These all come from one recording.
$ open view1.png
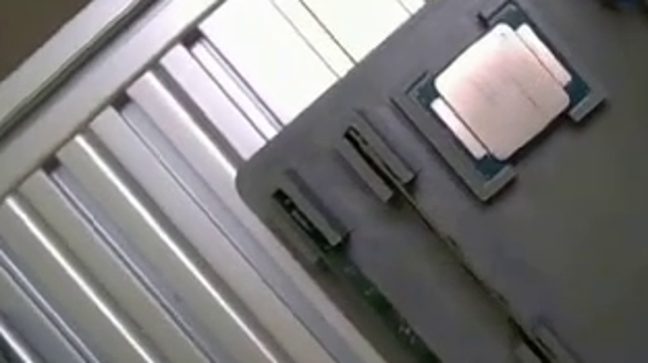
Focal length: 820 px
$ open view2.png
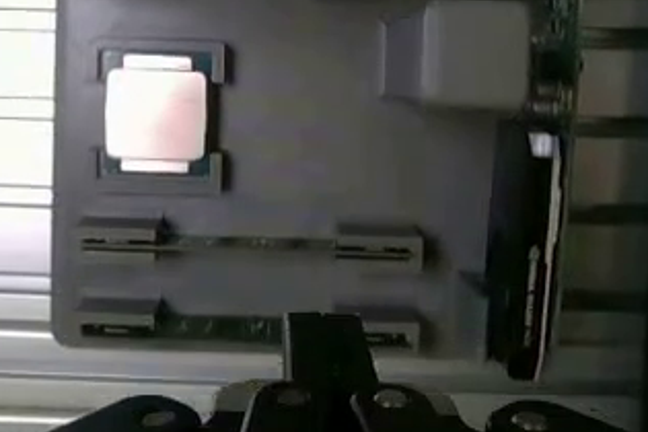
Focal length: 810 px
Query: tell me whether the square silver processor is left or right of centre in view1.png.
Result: Right
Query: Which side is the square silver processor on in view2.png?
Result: Left
